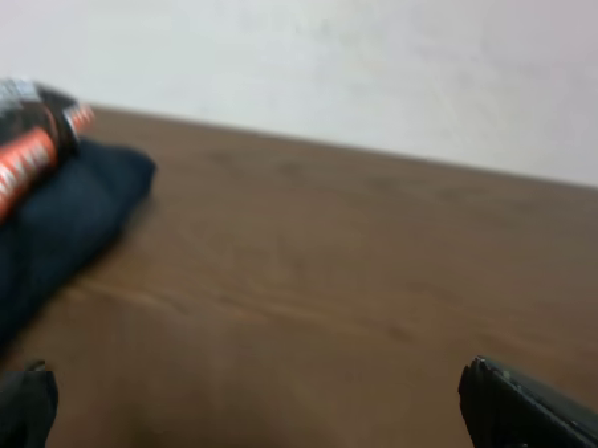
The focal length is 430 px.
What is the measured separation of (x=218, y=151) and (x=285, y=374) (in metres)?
0.322

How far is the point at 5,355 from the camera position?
0.243 metres

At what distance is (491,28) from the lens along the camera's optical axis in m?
0.546

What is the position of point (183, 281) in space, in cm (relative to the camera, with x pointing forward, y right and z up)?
(33.0, -9.1, -4.5)

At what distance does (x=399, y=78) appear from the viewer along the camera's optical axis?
571 mm

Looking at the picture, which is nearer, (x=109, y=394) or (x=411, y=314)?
(x=109, y=394)

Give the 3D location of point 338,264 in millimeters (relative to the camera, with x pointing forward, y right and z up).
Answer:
(393, 35, -37)

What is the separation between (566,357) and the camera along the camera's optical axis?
1.177 ft

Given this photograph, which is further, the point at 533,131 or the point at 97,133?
the point at 533,131

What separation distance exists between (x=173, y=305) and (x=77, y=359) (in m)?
0.075

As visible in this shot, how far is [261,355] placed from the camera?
0.290 meters

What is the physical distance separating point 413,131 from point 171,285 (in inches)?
16.71

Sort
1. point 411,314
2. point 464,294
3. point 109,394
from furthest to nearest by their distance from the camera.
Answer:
point 464,294 > point 411,314 > point 109,394

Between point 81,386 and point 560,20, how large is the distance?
0.636m

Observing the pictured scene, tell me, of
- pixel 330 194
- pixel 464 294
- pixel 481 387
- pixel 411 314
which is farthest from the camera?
pixel 330 194

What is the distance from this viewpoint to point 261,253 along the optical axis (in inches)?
14.99

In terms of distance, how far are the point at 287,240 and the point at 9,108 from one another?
244 millimetres

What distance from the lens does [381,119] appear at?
60.1 cm

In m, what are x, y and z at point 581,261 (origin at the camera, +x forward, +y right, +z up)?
(0.493, 0.306, -0.041)

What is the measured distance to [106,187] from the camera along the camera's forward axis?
0.963 feet

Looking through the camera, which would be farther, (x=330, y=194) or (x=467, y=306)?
(x=330, y=194)

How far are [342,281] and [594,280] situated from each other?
0.282 meters

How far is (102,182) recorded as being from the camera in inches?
11.53
